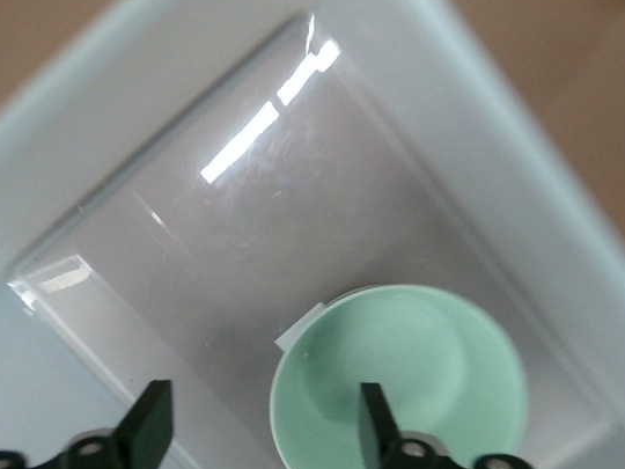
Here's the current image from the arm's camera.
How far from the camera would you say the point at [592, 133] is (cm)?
about 24.6 centimeters
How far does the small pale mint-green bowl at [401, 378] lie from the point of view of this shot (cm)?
about 25.9 centimeters
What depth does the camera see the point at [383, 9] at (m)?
about 0.162 meters
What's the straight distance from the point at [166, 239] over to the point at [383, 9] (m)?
about 0.158 meters
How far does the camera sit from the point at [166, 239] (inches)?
about 9.6 inches
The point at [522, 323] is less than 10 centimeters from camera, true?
no
